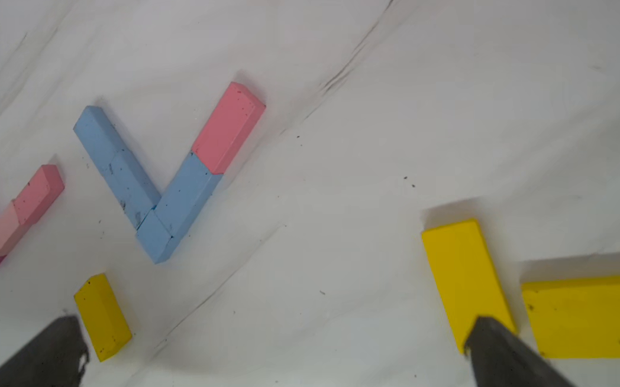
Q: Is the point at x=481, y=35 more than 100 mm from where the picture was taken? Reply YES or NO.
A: YES
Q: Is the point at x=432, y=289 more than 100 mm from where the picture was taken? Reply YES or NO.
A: YES
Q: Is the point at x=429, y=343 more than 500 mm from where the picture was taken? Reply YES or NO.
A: NO
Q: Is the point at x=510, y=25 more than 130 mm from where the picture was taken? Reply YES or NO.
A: YES
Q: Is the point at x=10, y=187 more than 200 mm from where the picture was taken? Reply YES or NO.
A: YES
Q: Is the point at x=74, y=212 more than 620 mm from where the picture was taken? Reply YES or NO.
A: NO
